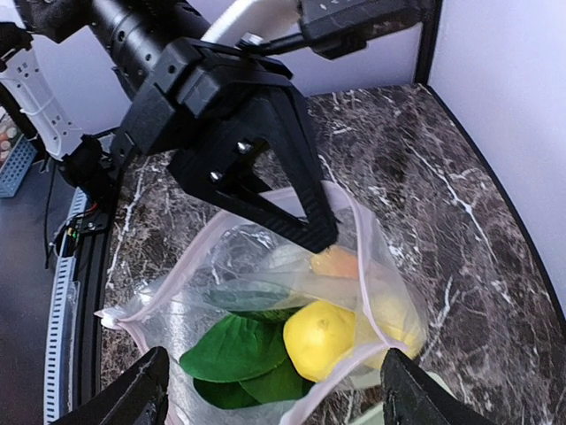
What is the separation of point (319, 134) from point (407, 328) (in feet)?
1.380

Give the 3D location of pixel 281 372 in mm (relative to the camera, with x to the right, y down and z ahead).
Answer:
(5, 124, 214)

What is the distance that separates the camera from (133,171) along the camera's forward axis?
1.898ft

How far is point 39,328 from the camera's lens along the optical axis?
0.402 metres

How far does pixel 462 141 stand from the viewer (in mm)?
514

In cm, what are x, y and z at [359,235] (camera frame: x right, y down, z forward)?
(3.6, 1.0, 12.7)

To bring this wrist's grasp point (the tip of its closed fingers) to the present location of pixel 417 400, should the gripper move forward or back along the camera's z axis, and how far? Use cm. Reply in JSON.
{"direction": "back", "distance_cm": 2.9}

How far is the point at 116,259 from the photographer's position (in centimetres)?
46.4

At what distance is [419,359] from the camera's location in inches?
12.86

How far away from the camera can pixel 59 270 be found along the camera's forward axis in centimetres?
46.4

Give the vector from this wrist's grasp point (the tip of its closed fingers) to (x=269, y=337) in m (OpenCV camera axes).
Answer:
(-0.005, 0.046, 0.133)

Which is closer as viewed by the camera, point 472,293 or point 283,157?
point 283,157

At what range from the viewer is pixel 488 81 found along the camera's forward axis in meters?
0.433

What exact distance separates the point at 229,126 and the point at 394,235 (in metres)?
0.369

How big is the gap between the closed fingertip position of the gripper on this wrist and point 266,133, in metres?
0.089

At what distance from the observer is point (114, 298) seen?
0.426 metres

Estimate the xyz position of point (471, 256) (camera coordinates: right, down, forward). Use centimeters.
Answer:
(29.8, 6.5, 38.9)

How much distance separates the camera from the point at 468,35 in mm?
444

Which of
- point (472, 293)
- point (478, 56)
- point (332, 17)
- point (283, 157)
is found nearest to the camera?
point (332, 17)

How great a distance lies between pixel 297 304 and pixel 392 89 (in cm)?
59.5

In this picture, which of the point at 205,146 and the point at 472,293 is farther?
the point at 472,293

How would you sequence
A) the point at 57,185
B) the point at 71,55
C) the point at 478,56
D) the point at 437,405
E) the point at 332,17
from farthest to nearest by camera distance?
the point at 57,185
the point at 71,55
the point at 478,56
the point at 332,17
the point at 437,405

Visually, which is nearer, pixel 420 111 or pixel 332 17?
pixel 332 17

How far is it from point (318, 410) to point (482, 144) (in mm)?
562

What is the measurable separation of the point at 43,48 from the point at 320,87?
0.649 meters

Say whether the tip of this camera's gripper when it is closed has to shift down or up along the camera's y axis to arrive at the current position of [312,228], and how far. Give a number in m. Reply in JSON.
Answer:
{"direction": "up", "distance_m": 0.044}

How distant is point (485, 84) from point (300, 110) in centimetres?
53.2
